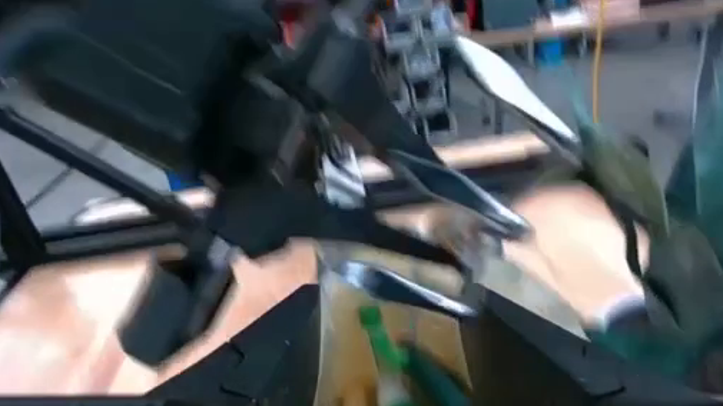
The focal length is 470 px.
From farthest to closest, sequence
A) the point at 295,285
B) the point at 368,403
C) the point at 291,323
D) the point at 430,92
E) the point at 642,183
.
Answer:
the point at 430,92
the point at 295,285
the point at 368,403
the point at 642,183
the point at 291,323

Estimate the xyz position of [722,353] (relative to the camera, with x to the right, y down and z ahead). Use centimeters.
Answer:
(20.3, 8.5, 26.6)

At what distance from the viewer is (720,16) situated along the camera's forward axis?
7.922ft

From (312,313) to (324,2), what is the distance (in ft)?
0.40

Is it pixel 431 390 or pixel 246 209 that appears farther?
pixel 431 390

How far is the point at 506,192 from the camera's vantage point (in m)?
0.62

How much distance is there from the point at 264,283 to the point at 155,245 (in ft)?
0.61

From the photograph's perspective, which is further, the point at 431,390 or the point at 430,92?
the point at 430,92

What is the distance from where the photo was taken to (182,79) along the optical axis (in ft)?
0.36

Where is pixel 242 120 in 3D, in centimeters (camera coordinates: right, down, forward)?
(-3.9, -2.7, 15.3)

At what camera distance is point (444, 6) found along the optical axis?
2.09 metres

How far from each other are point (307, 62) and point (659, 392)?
139 millimetres

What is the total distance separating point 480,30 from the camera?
6.959ft

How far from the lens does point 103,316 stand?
47.4cm

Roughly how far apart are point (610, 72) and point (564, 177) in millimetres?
3678

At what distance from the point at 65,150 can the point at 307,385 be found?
0.55 m

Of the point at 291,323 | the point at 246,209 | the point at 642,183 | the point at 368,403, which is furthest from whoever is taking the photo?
the point at 368,403

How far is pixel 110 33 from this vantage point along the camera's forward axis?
0.10 metres

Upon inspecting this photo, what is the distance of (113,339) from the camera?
44.0 centimetres

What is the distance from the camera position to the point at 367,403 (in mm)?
297

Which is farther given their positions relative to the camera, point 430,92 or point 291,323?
point 430,92

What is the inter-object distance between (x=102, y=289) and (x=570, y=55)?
428.7cm

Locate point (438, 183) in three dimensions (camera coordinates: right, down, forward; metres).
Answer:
(0.028, -0.007, 0.174)
